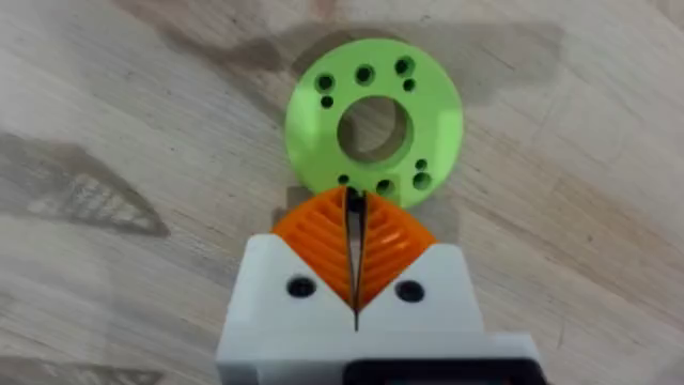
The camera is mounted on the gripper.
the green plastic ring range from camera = 7 inches.
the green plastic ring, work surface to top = 2 inches.
